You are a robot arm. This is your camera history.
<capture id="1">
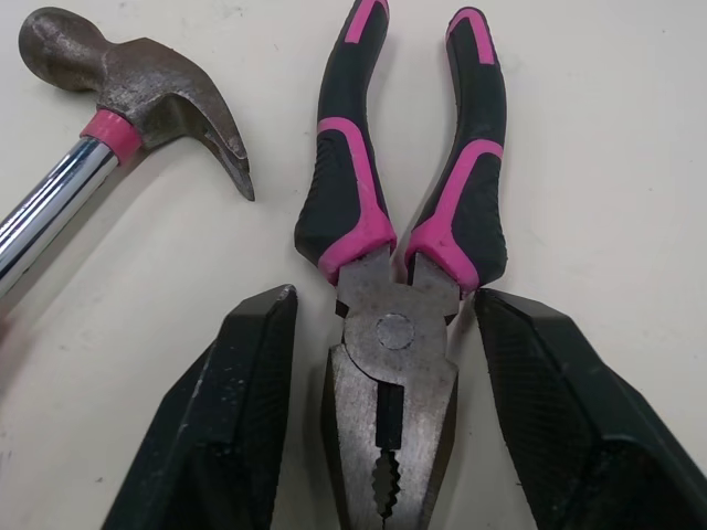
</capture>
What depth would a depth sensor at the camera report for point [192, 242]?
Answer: approximately 10.5 centimetres
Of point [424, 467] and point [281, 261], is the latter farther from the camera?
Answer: yes
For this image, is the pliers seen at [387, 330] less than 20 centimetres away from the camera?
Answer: yes
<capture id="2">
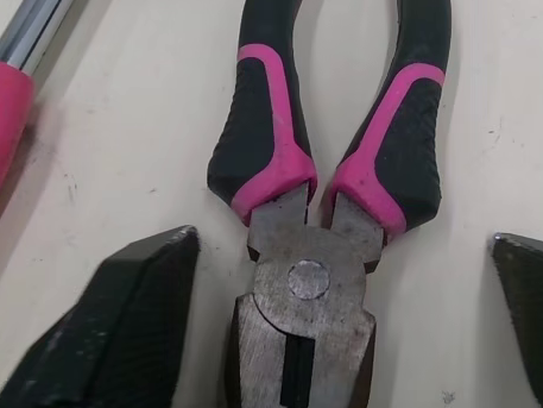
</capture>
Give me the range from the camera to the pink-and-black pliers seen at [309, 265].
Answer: approximately 8.3 centimetres
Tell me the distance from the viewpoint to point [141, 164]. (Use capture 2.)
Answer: approximately 11.3 centimetres
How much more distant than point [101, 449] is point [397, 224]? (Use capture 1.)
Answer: approximately 2.9 centimetres
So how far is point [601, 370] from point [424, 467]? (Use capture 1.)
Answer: approximately 3.3 centimetres
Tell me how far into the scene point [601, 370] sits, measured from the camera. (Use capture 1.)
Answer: approximately 6.5 centimetres
